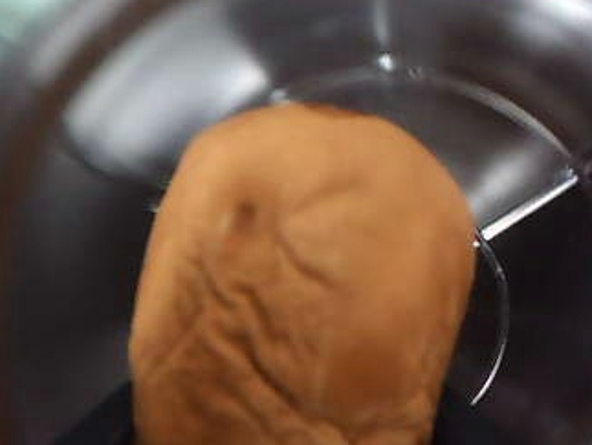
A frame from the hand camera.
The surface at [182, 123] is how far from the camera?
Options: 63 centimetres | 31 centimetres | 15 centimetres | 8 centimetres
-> 15 centimetres
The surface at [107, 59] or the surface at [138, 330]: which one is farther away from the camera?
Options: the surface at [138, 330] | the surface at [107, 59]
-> the surface at [107, 59]
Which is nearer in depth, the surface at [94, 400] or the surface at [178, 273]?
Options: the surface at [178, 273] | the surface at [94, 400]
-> the surface at [178, 273]
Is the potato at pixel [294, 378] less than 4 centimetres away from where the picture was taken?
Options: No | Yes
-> No
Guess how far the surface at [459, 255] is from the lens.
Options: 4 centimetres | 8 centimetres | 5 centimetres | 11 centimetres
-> 11 centimetres
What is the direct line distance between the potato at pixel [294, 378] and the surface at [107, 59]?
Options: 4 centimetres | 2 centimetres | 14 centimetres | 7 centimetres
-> 7 centimetres
